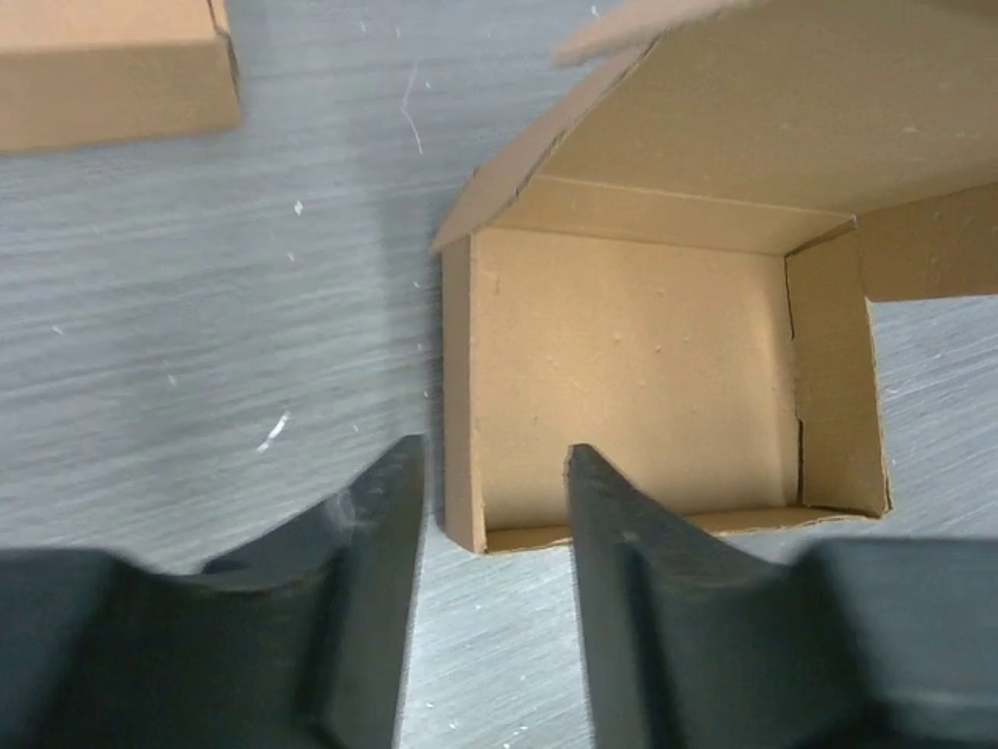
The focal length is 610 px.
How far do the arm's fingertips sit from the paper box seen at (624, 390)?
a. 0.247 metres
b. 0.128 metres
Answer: a
